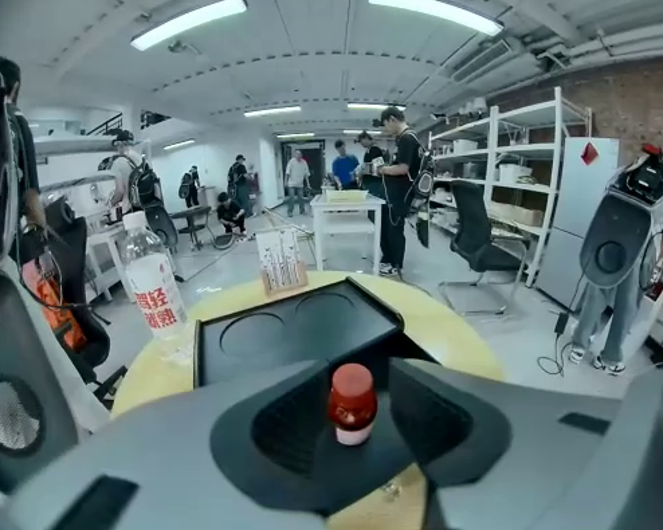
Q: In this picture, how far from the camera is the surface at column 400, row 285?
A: 460 mm
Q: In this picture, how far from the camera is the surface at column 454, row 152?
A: 2730 mm
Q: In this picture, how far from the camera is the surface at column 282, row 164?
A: 5527 mm
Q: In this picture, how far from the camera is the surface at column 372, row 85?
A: 3088 mm
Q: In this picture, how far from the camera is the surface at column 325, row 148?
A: 5257 mm
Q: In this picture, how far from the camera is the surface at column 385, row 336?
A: 223 mm
